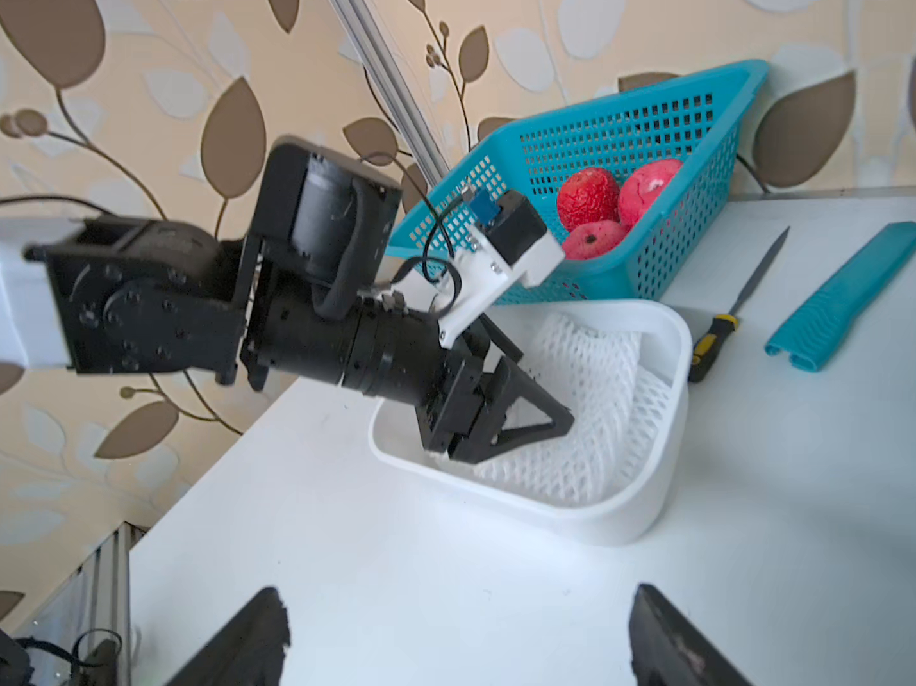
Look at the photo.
Could you tell me the side and height adjustment to line the gripper up with the ribbed teal strip? Reply in plain English.
Answer:
26.1 centimetres right and 0.0 centimetres up, then it's aligned.
Where is the screwdriver left-right relative to the gripper fingers, and how far? Reply in plain English.
Answer:
19.2 centimetres right or so.
How far does the hand have to reach forward to get level with the ribbed teal strip? Reply in plain English.
Answer:
I'd say 21.2 centimetres.
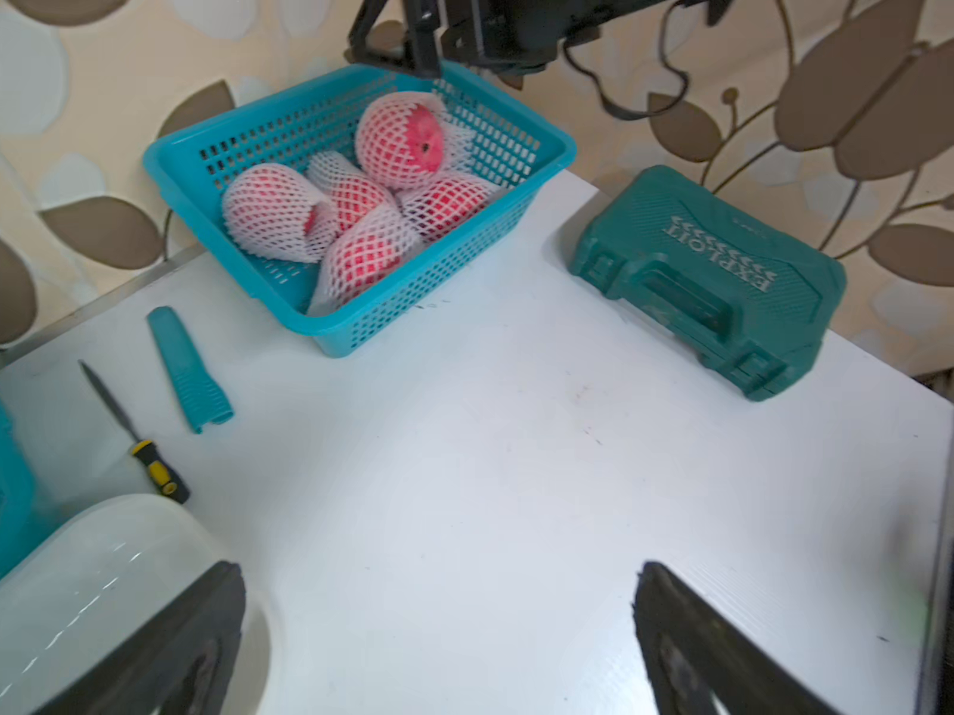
Could you tell me the side and height adjustment to line the gripper up with the white tub @ column 86, row 588? Reply in plain English.
Answer:
23.4 centimetres left and 16.0 centimetres down, then it's aligned.
Where is the screwdriver @ column 129, row 420 left-right relative to the gripper fingers, and how far? Reply in plain English.
Answer:
25.9 centimetres left or so.
How far does the hand have to reach forward to get level with the white tub @ column 86, row 588? Reply in plain English.
Answer:
I'd say 10.8 centimetres.
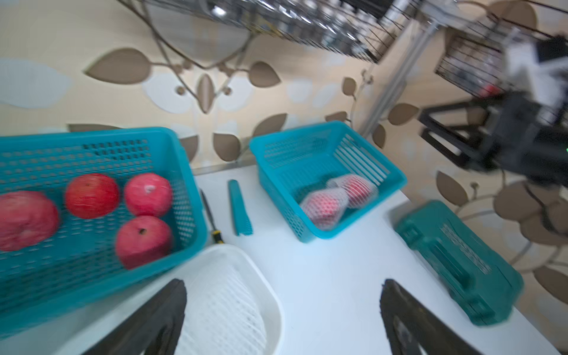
Could you tell me the side and height adjustment to line the gripper up with the tub @ column 277, row 307? Reply in plain English.
Answer:
0.8 centimetres left and 19.0 centimetres down, then it's aligned.
How far does the hand have to reach forward to get level with the tub @ column 277, row 307? Reply in plain English.
Answer:
I'd say 10.8 centimetres.
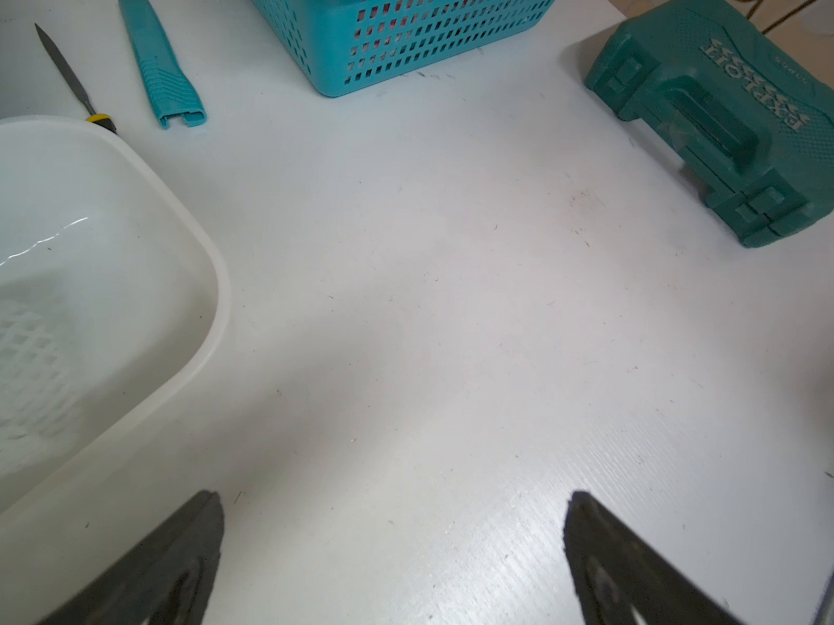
Could you tell me the side and height adjustment to line the gripper up with the white tub @ column 215, row 281? Reply in plain English.
Answer:
8.8 centimetres left and 2.2 centimetres up, then it's aligned.
How far does the hand have to reach forward to get level with the white tub @ column 215, row 281? Reply in plain English.
Answer:
I'd say 9.9 centimetres.
